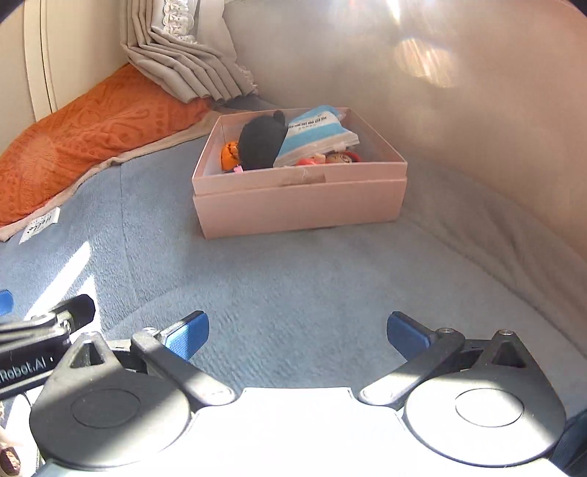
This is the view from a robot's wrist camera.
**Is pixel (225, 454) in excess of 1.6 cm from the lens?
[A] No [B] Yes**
B

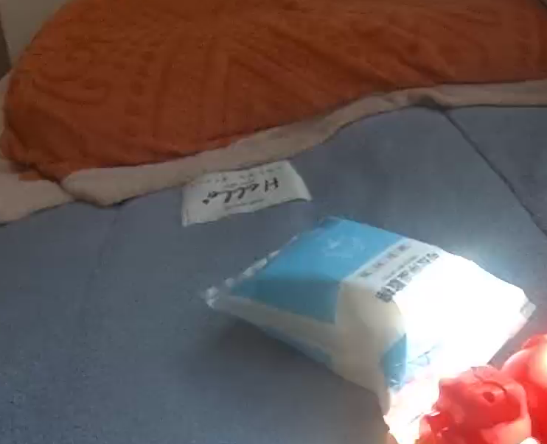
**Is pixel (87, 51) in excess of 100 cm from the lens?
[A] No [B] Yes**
A

